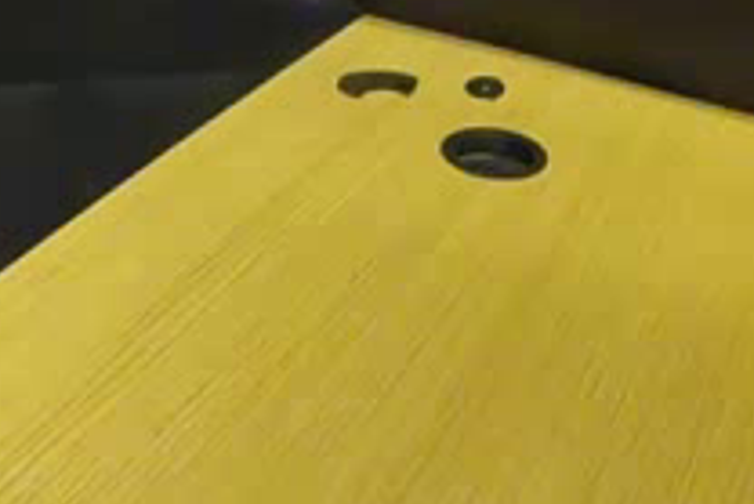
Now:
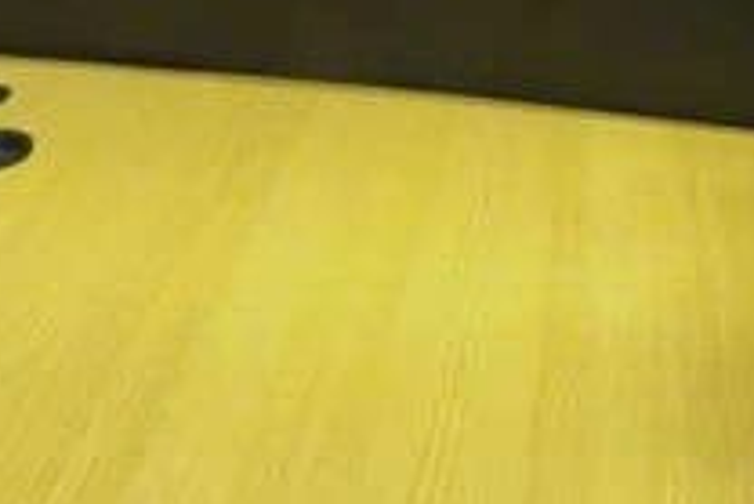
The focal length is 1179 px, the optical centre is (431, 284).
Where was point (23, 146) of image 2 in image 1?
[531, 156]
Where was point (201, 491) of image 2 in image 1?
out of view
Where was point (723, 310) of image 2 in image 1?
out of view
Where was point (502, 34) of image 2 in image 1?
out of view
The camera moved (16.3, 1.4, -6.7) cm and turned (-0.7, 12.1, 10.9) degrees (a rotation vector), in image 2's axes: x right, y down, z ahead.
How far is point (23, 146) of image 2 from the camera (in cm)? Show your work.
Match in image 1: (531, 156)
Lens distortion: too large to triangulate
Depth ≈ 69.9 cm
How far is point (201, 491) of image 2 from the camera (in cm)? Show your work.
Match in image 1: out of view, so can't triangulate
Depth ≈ 44.8 cm
